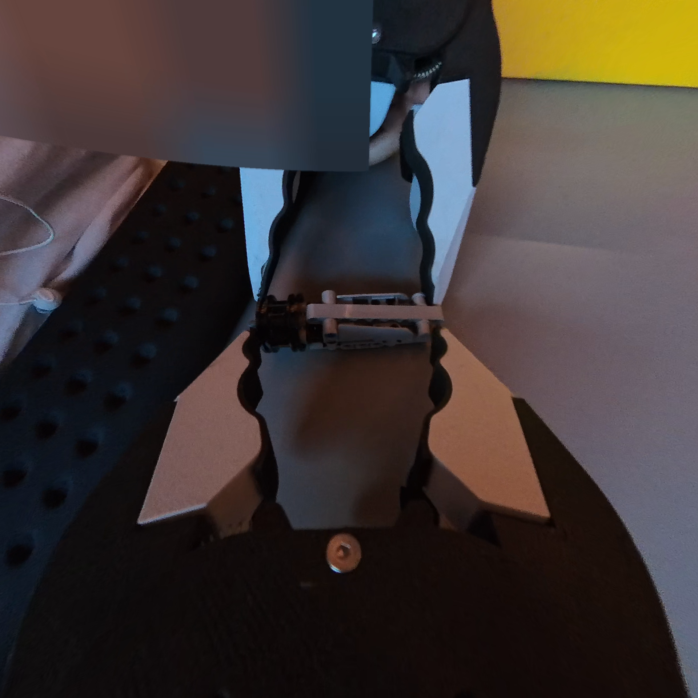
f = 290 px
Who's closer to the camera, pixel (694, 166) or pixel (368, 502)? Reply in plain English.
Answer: Closer: pixel (368, 502)
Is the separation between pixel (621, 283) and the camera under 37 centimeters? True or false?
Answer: True.
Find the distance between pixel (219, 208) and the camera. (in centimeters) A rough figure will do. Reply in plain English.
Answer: Around 18 centimeters.
